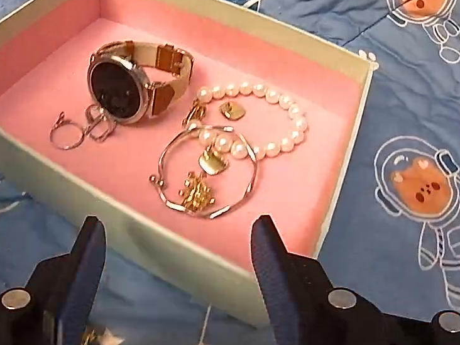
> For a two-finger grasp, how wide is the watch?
5.7 cm
